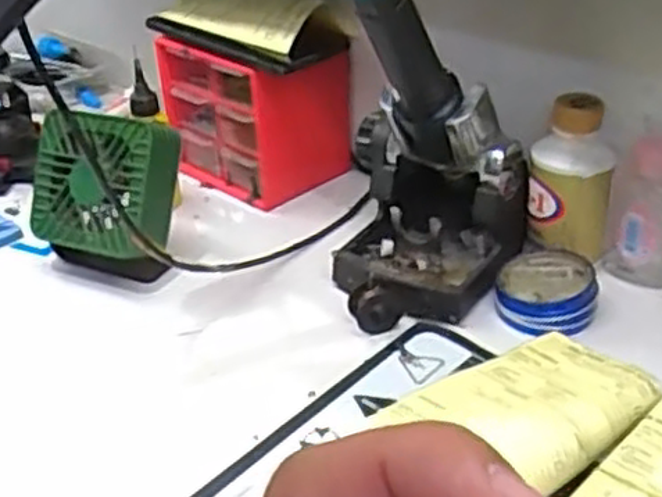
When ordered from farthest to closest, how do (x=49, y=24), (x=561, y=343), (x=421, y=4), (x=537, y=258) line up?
(x=49, y=24)
(x=421, y=4)
(x=537, y=258)
(x=561, y=343)

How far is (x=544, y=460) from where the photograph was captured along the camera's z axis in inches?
17.48

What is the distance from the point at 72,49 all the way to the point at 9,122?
0.666ft

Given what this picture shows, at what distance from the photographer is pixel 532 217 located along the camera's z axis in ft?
1.97

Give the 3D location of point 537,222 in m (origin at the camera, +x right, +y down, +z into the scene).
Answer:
(0.135, -0.017, 0.594)

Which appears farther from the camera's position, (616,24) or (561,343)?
(616,24)

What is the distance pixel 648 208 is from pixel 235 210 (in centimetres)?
31.2

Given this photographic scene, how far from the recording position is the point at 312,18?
0.65 metres

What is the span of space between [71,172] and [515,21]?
0.36 metres

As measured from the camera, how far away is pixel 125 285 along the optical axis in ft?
2.07

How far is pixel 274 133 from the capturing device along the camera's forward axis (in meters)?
0.70

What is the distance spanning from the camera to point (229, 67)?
674mm

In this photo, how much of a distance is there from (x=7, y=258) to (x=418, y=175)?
307 millimetres

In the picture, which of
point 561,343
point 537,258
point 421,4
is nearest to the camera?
point 561,343

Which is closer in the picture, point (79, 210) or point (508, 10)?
point (79, 210)

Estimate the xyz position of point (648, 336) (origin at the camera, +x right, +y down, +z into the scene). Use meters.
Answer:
(0.195, 0.054, 0.562)

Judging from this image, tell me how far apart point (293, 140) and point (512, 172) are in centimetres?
18.6

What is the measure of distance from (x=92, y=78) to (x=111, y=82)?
0.080 feet

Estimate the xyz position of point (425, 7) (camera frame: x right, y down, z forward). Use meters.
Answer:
(0.071, -0.181, 0.683)

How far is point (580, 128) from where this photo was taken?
57.0 centimetres

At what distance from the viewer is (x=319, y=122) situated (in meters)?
0.70

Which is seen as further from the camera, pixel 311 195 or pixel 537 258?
pixel 311 195

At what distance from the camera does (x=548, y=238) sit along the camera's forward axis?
23.24 inches
